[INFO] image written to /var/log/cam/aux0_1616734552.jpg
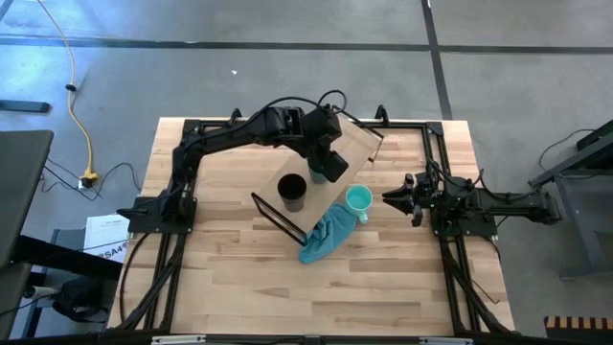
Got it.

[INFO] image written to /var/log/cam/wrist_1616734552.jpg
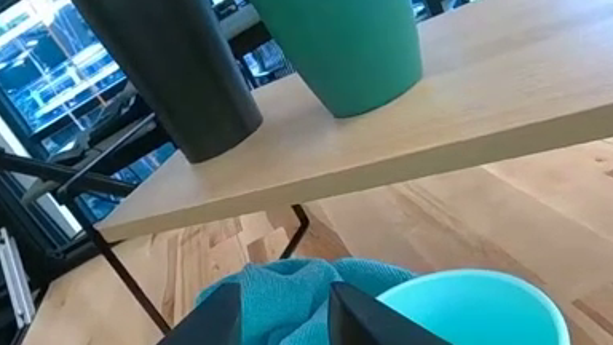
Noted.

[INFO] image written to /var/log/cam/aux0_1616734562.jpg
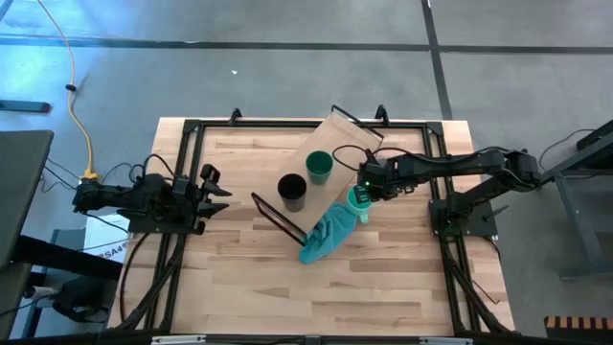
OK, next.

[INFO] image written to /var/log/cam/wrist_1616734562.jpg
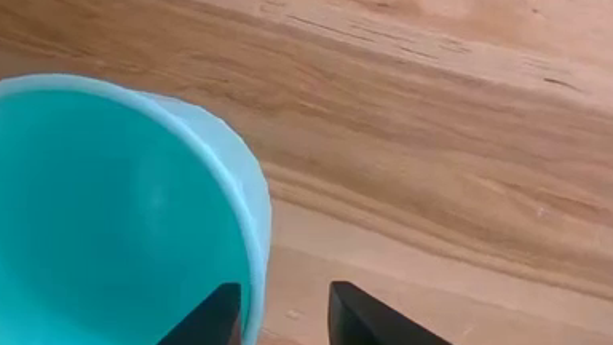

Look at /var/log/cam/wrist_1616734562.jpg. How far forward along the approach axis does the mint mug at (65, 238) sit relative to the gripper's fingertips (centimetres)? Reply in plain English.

About 5.7 cm.

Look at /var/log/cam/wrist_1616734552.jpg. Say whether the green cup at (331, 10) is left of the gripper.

Nope

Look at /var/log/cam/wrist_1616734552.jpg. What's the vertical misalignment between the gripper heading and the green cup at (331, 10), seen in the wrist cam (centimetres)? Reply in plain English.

Go 6.0 cm up.

